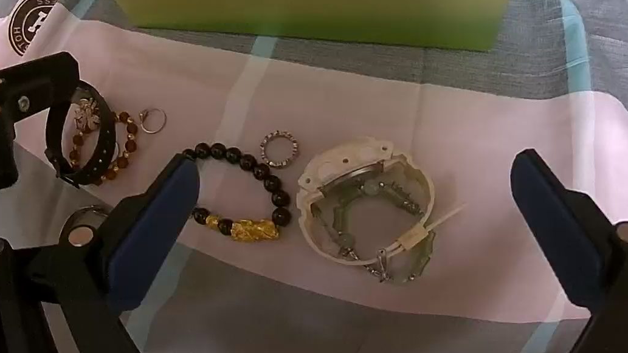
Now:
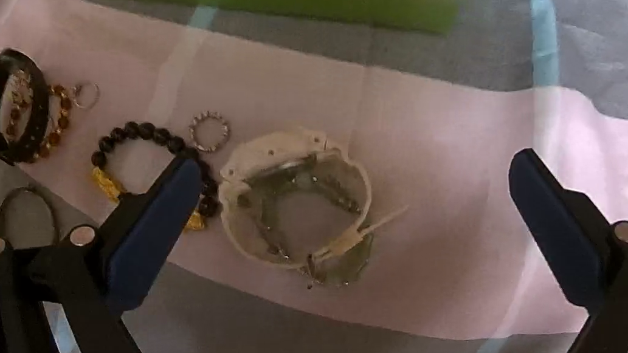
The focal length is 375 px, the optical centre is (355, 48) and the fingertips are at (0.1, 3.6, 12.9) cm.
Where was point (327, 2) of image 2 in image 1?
[381, 28]
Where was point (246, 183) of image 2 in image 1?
[320, 191]
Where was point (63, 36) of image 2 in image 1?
[124, 66]
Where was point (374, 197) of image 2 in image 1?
[436, 198]
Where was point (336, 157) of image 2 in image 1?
[401, 164]
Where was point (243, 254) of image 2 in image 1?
[321, 255]
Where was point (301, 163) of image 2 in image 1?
[370, 170]
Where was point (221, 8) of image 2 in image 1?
[281, 37]
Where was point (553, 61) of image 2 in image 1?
[585, 69]
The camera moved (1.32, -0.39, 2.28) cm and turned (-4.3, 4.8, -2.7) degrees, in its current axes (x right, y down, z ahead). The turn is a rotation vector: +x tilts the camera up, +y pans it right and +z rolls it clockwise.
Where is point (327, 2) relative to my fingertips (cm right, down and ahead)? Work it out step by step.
Same point in image 1: (381, 28)
Lens distortion: small
Corrected for the turn = (381, 28) rotated by (4.3, -4.8, 2.7) degrees = (351, 0)
Disparity in x = 351 - 327 = 24 px
Pixels from centre = 351 - 355 = -4 px
Depth = (focal length * move right - pixels from centre * move ahead) / disparity = (375 * 1.32 - (-4) * 2.28) / 24 = (495 - (-9.12)) / 24 = 504.12 / 24 = 21.0 cm
Right of the camera = (x - centre x) * depth / focal length = (327 - 355) * 21.0 / 375 = -1.6 cm
Down from the camera = (y - centre y) * depth / focal length = (2 - 48) * 21.0 / 375 = -2.6 cm
Offset = (right, down, depth) - fingertips = (-1.6, -2.6, 21.0) - (0.1, 3.6, 12.9) = (-1.7, -6.2, 8.1) cm
If I closed now, would that point be between the fingertips? no
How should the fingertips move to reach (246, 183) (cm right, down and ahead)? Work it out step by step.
Same point in image 1: (320, 191)
Lens distortion: too large to triangulate
Depth ~ 14.5 cm
Right of the camera ~ -4.6 cm
Down from the camera ~ 5.6 cm
Offset = (right, down, depth) - fingertips = (-4.6, 5.6, 14.5) - (0.1, 3.6, 12.9) = (-4.7, 2.0, 1.6) cm
If I closed now, would that point be between the fingertips? no
